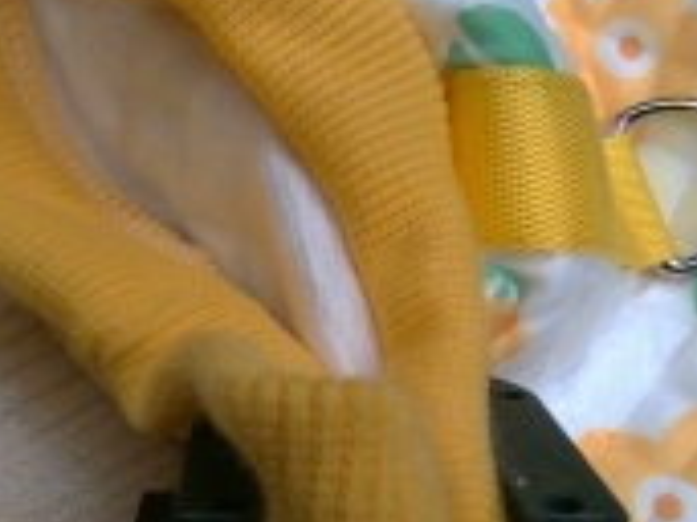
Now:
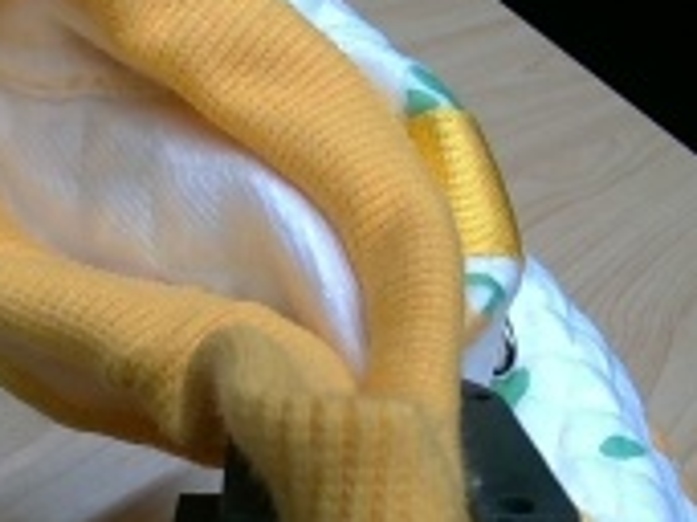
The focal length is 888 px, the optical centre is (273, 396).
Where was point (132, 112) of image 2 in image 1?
moved
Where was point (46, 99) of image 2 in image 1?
moved
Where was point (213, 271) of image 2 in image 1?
moved
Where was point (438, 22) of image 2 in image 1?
out of view
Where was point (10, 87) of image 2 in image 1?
moved
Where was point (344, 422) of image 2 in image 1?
moved
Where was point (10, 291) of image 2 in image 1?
moved
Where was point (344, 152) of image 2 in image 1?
moved
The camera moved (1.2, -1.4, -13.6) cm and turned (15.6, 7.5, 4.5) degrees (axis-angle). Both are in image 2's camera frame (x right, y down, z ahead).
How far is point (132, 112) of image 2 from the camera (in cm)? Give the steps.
Match in image 1: it moved, so can't triangulate
Depth by eye ~ 9.3 cm
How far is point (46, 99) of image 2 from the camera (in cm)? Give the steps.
Match in image 1: it moved, so can't triangulate
Depth by eye ~ 9.4 cm
